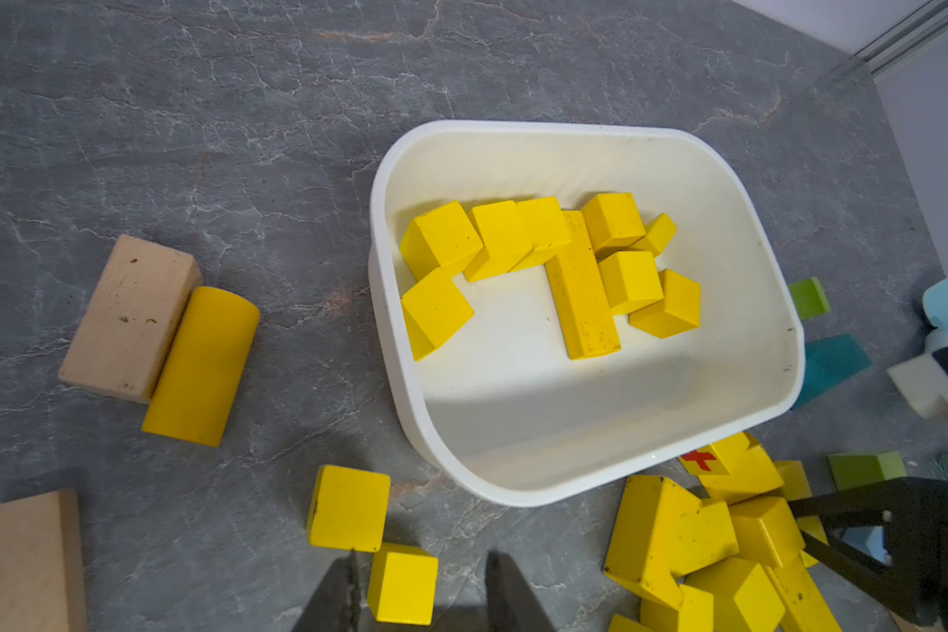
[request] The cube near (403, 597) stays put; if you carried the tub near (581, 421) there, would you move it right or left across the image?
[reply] left
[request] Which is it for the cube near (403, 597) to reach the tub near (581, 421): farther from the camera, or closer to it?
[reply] farther
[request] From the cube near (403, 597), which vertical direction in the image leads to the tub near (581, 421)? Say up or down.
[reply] up
